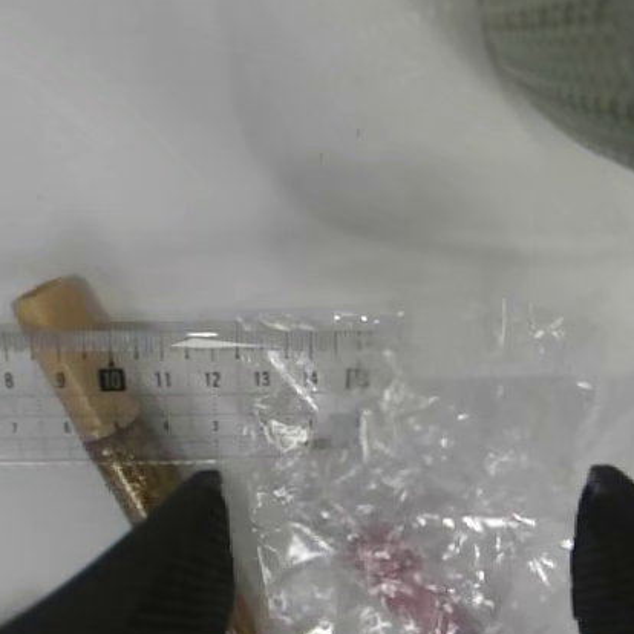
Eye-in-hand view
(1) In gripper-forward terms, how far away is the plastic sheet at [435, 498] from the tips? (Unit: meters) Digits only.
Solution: 0.058
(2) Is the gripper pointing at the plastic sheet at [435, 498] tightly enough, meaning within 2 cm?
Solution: No.
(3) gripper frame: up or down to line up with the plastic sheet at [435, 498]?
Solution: down
